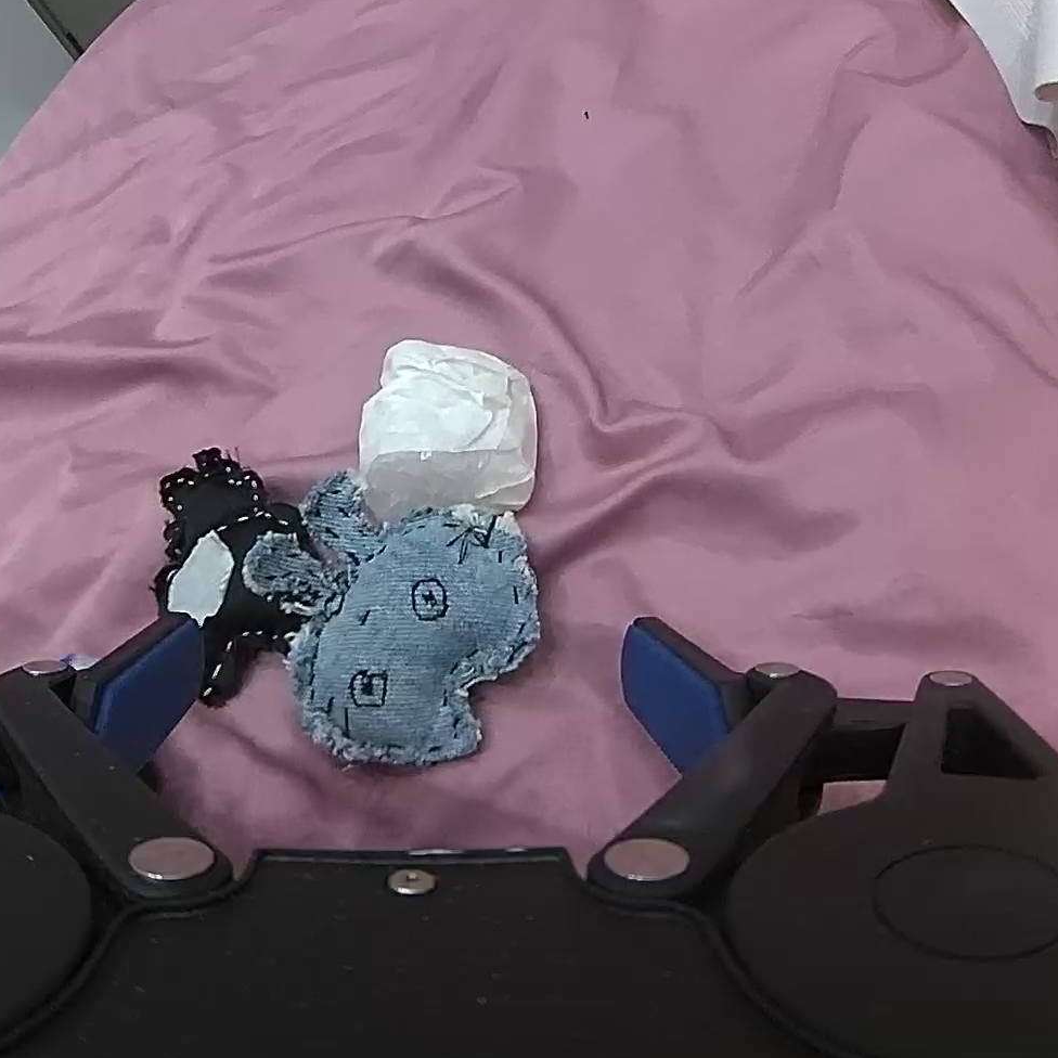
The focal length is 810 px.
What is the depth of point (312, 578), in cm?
19.1
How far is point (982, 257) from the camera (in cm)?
17.3
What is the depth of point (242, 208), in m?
0.326
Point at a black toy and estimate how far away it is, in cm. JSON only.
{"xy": [228, 553], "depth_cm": 20.9}
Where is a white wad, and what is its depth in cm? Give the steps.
Pixel: (455, 428)
Opposite edges: (359, 430), (538, 430)
Apparent size = 538 - 359 = 179 px
Real size ≈ 4.5 cm
Depth = focal length × real size / apparent size = 810 × 4.5 / 179 = 20.4 cm
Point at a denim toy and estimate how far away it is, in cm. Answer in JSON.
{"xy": [417, 629], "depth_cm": 17.2}
